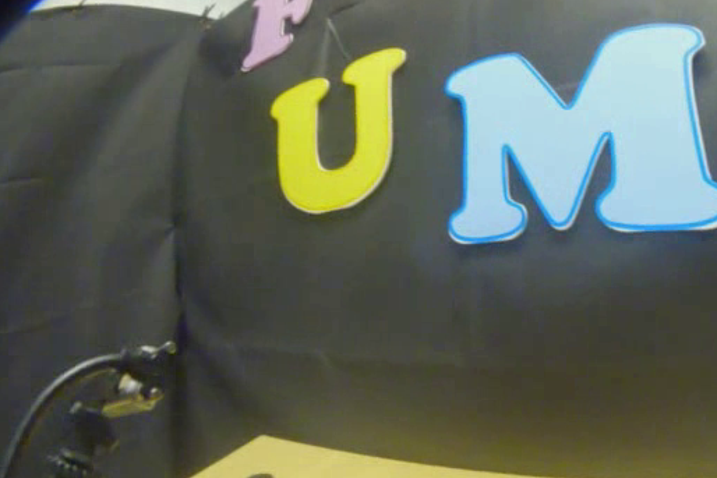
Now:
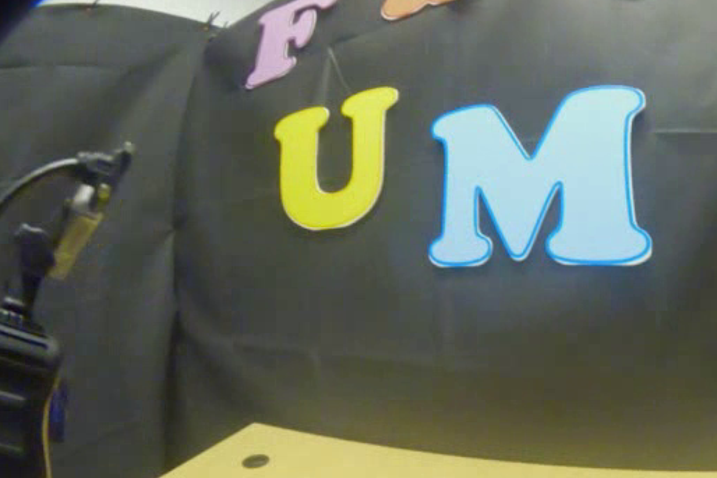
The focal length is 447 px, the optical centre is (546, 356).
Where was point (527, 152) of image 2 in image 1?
[565, 101]
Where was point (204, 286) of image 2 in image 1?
[204, 284]
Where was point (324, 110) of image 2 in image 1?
[323, 81]
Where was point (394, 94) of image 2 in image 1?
[400, 54]
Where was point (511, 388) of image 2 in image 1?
[558, 389]
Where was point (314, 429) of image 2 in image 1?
[330, 441]
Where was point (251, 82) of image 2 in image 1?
[247, 65]
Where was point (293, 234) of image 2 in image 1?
[295, 220]
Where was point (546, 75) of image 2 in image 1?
[577, 21]
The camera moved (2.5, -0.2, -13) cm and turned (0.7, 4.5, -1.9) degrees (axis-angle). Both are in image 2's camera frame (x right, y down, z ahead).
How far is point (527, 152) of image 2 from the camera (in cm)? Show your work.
In image 1: (565, 101)
Lens distortion: too large to triangulate
Depth by eye ≈ 59.8 cm
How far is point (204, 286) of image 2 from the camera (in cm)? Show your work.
In image 1: (204, 284)
Lens distortion: too large to triangulate
Depth by eye ≈ 79.0 cm
